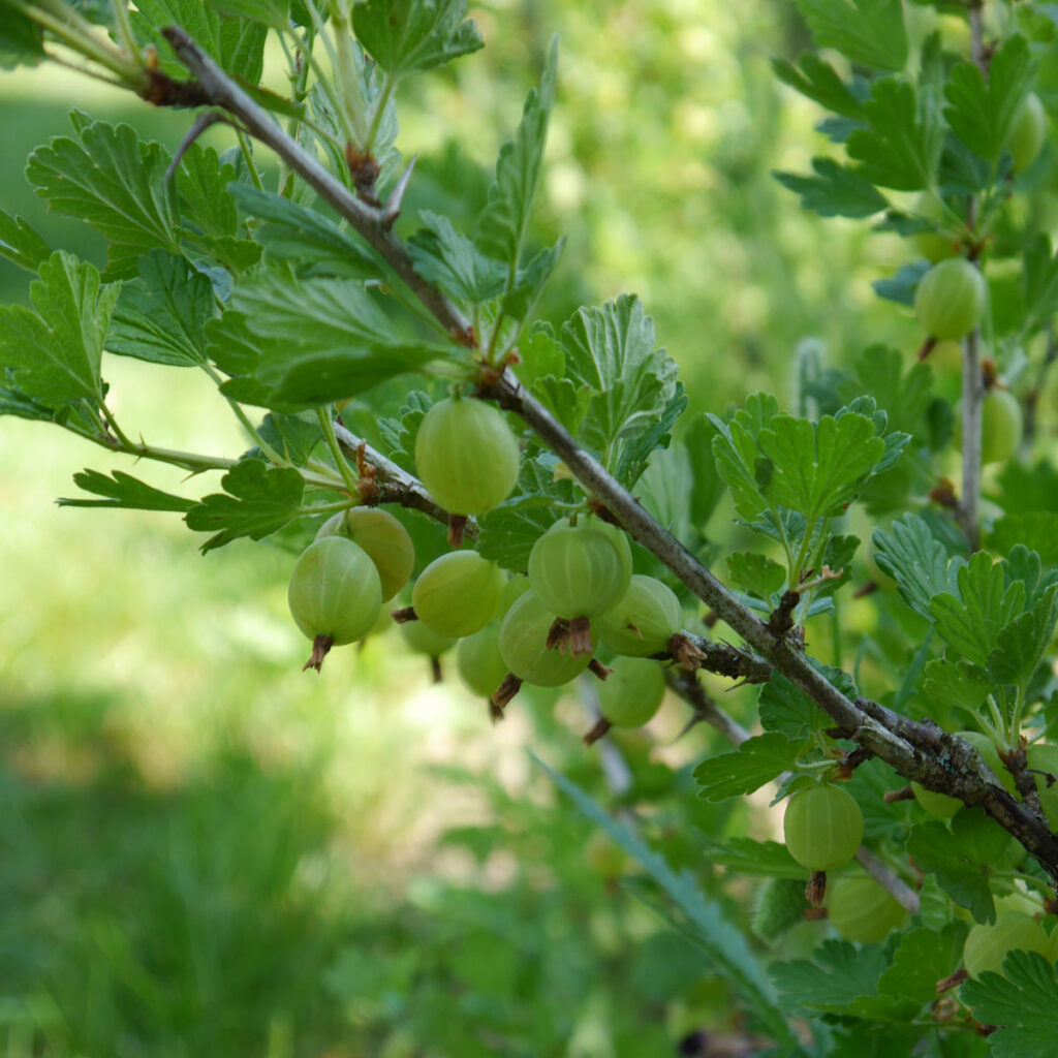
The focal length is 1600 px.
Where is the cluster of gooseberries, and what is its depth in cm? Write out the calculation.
Location: (483, 592)
Endpoints: (323, 523), (666, 650)
Size in pixels = √((666 − 323)² + (650 − 523)²) = 366 px
Actual size ≈ 5.7 cm
Distance from the camera = focal length × actual size ÷ size in pixels = 1600 × 5.7 ÷ 366 = 24.9 cm
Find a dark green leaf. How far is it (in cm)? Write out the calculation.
Location: (694, 918)
Endpoints: (537, 758), (794, 1047)
Size in pixels = √((794 − 537)² + (1047 − 758)²) = 387 px
Actual size ≈ 8.1 cm
Distance from the camera = focal length × actual size ÷ size in pixels = 1600 × 8.1 ÷ 387 = 33.5 cm
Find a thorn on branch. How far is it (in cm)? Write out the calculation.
Location: (397, 195)
Endpoints: (384, 226), (414, 155)
Size in pixels = √((414 − 384)² + (226 − 155)²) = 77 px
Actual size ≈ 1.1 cm
Distance from the camera = focal length × actual size ÷ size in pixels = 1600 × 1.1 ÷ 77 = 22.9 cm
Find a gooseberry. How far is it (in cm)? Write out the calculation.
Location: (334, 595)
Endpoints: (317, 671), (340, 536)
Size in pixels = √((340 − 317)² + (671 − 536)²) = 137 px
Actual size ≈ 2.1 cm
Distance from the camera = focal length × actual size ÷ size in pixels = 1600 × 2.1 ÷ 137 = 24.5 cm
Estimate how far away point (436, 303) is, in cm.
22.7
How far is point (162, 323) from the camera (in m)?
0.263
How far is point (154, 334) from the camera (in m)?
0.267
